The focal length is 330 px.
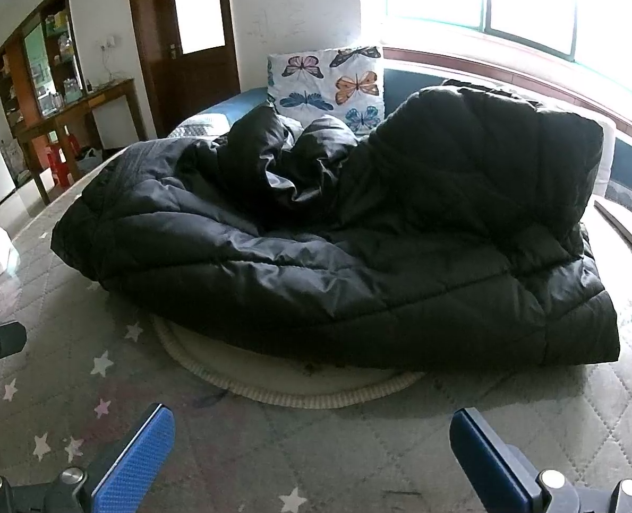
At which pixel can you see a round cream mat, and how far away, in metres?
(288, 384), 0.203 metres

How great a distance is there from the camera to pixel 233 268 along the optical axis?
6.94 inches

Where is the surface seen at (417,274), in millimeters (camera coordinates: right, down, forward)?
(58, 9, 180)

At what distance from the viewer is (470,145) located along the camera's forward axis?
20.0 cm

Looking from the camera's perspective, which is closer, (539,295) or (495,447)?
(495,447)

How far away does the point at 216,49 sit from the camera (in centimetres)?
158.0

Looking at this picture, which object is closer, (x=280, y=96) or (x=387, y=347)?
(x=387, y=347)

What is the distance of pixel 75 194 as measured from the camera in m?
0.598

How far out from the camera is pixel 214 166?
0.237m

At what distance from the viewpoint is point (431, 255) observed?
0.638 ft

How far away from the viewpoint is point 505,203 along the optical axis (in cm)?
20.0

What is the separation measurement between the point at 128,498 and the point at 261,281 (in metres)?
0.126

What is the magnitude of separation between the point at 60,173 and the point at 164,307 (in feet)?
9.326

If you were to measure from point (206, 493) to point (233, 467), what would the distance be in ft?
0.080

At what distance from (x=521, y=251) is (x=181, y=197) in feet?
0.764

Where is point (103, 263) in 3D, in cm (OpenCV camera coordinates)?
(-15.5, -0.1, 20.2)

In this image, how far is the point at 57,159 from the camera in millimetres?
1984

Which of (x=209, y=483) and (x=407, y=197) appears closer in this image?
(x=209, y=483)
